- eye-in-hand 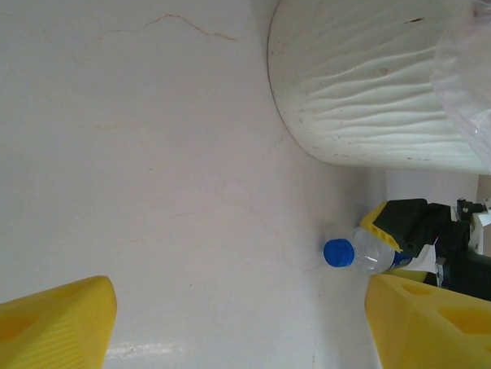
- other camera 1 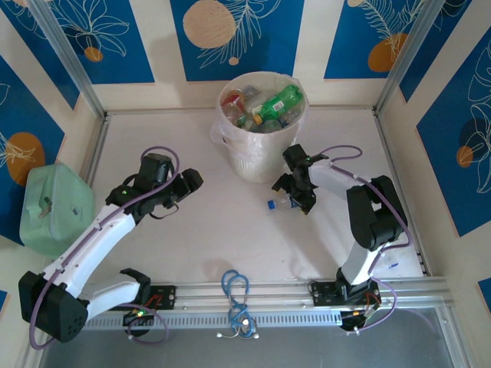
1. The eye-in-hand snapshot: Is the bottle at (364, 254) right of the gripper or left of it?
Right
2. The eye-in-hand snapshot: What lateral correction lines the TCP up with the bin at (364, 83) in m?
Right by 0.097 m
